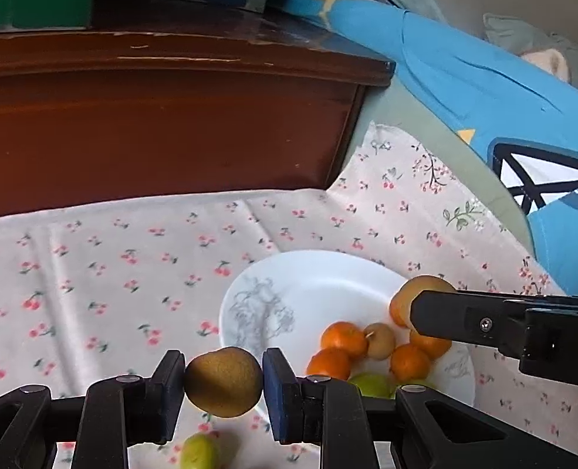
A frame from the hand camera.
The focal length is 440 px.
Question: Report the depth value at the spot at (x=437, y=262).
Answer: 41.4 cm

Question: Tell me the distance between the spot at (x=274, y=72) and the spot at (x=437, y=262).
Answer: 23.4 cm

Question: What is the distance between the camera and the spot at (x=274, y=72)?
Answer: 36.2 cm

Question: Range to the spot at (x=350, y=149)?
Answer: 49.5 cm

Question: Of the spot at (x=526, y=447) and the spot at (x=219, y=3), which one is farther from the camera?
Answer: the spot at (x=219, y=3)

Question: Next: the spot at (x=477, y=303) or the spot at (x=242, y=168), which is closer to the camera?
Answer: the spot at (x=477, y=303)

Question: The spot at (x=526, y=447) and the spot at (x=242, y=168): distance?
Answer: 39.1 cm

